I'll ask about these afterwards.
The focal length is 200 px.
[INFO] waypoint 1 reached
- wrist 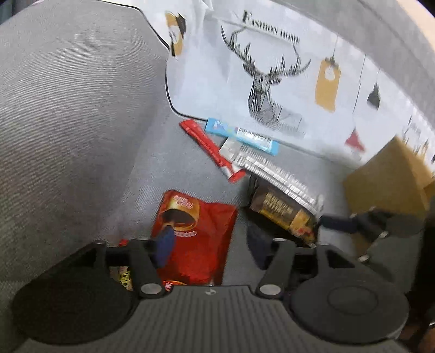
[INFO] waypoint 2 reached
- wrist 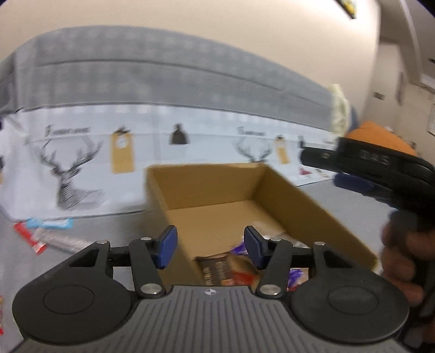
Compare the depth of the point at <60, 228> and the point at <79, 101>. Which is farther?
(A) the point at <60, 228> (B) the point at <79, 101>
B

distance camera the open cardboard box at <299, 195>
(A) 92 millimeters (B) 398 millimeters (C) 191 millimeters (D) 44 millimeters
B

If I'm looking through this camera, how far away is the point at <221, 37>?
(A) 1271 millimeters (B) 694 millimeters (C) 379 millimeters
B

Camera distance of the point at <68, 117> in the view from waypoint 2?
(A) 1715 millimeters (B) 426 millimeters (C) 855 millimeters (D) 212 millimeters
B

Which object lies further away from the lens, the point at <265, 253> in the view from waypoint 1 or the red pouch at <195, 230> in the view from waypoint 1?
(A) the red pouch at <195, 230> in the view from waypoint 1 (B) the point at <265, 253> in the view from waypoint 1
A

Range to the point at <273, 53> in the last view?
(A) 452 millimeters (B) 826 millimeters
B

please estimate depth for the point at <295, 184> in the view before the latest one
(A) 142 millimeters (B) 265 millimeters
B

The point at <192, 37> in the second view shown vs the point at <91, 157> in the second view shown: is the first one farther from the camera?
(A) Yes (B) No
A

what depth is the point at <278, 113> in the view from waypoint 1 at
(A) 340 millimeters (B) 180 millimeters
A

